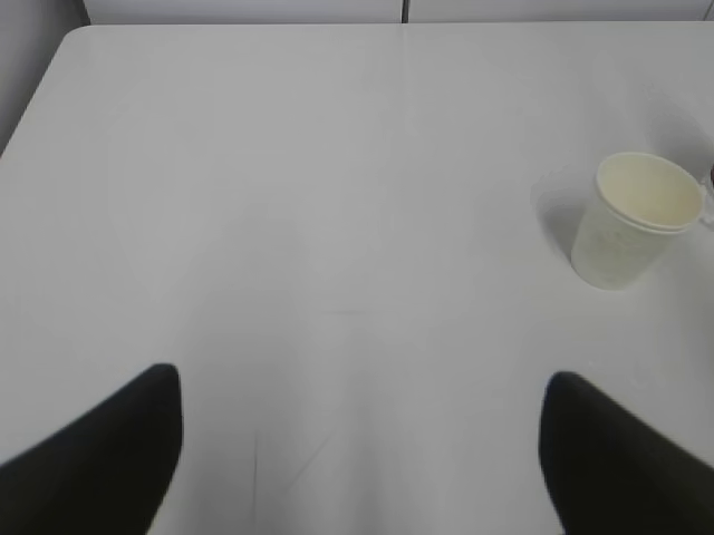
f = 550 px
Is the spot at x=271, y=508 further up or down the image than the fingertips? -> down
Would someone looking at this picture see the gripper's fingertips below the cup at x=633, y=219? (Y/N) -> Y
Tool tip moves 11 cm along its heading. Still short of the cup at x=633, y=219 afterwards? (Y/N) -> Y
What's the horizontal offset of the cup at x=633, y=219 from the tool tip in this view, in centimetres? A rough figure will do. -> right by 18
